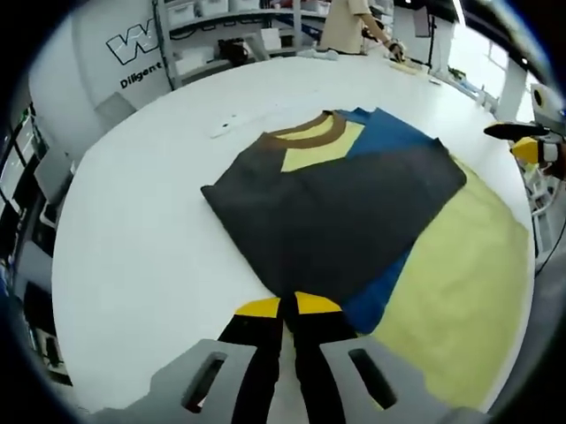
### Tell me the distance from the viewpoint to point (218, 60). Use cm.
Roughly 132.6 cm from the viewpoint.

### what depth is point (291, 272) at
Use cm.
Close to 13.0 cm.

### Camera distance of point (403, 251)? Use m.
Estimated at 0.134 m.

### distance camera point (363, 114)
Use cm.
Estimated at 27.2 cm.

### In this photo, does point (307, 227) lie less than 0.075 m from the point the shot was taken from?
No.

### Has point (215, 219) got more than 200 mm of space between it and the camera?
No.

